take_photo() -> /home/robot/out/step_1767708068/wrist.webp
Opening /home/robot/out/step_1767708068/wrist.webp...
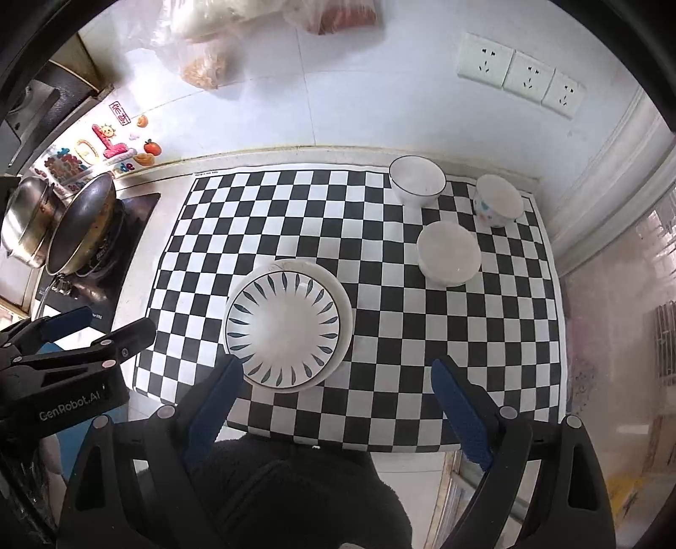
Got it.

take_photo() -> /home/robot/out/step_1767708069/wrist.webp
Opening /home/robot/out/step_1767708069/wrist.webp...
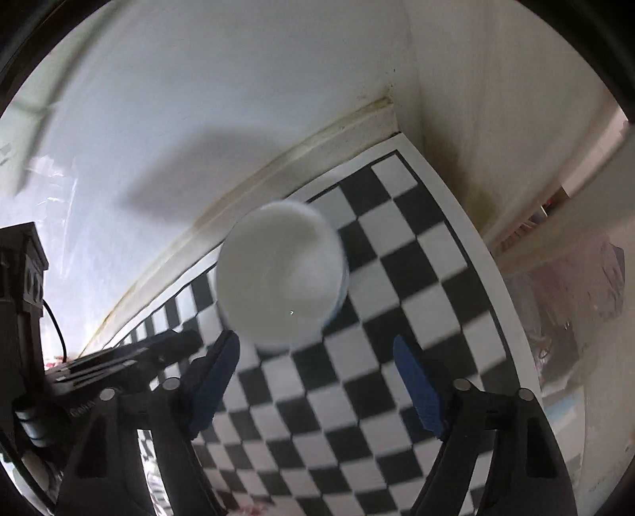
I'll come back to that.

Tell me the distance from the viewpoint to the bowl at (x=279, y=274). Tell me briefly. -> 20.0 cm from the camera.
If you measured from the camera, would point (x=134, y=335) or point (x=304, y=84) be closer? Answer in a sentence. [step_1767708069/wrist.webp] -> The closer one is point (x=304, y=84).
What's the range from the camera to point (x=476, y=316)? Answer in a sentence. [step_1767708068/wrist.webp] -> I'd say 41.5 cm.
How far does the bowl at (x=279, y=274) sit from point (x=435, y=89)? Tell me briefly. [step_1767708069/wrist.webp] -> Best guess: 22.0 cm.
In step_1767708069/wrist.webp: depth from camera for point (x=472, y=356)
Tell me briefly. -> 17.0 cm or so.
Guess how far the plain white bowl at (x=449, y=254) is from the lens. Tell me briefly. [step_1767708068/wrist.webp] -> Roughly 40.1 cm from the viewpoint.
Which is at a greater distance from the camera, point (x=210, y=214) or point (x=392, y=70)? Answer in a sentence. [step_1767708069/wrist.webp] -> Point (x=210, y=214) is further away.
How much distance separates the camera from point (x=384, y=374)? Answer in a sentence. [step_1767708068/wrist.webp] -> It's 39.2 cm away.
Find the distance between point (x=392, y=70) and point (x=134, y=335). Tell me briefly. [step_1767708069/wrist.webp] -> Around 55.1 cm.
